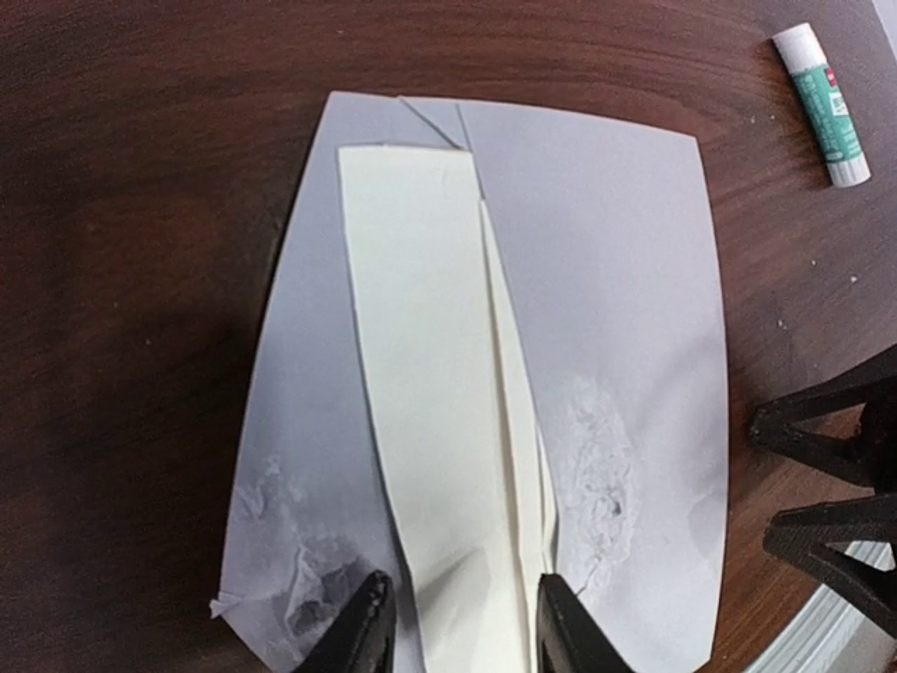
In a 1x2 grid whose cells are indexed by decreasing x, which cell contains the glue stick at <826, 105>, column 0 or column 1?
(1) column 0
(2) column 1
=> 1
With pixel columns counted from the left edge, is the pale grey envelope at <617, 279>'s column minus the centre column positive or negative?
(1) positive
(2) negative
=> 1
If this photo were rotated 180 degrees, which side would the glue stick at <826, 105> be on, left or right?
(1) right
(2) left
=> 2
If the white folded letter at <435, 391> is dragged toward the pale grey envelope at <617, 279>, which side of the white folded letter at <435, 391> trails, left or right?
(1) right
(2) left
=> 2
